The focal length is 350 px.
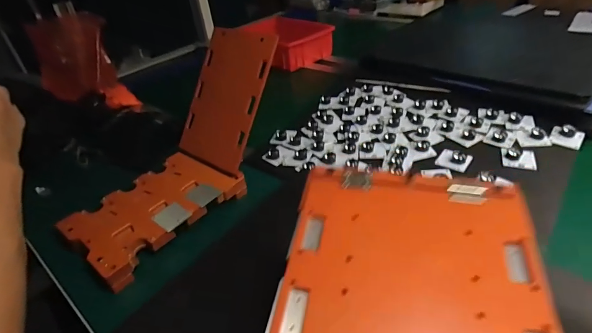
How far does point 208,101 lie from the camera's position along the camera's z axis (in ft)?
2.01

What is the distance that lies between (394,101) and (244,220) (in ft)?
1.32

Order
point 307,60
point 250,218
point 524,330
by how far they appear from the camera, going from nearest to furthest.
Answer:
1. point 524,330
2. point 250,218
3. point 307,60

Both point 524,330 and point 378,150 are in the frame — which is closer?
point 524,330

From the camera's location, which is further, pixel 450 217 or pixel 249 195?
pixel 249 195

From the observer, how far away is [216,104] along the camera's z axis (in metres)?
0.60

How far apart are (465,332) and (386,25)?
4.605 feet

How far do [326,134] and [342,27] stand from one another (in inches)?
37.71

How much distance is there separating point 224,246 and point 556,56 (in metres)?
0.78

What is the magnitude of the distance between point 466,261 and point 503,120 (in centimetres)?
50.9

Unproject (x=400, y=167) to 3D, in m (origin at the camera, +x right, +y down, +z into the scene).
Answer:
(0.170, 0.002, 0.567)

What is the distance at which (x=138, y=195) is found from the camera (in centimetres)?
57.4

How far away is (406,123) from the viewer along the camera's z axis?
2.212 ft

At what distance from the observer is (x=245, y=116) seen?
559 mm

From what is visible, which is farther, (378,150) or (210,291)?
(378,150)

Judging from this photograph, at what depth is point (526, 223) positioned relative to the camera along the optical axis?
9.73 inches

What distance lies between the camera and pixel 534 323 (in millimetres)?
199

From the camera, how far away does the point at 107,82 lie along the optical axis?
2.809ft

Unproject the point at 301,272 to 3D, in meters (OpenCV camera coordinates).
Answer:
(0.004, 0.070, 0.232)

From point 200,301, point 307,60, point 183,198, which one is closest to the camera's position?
point 200,301

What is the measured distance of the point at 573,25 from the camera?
106.0 centimetres

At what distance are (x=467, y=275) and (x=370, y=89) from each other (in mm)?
617

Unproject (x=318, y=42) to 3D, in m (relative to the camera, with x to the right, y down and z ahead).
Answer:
(0.068, -0.370, 1.041)
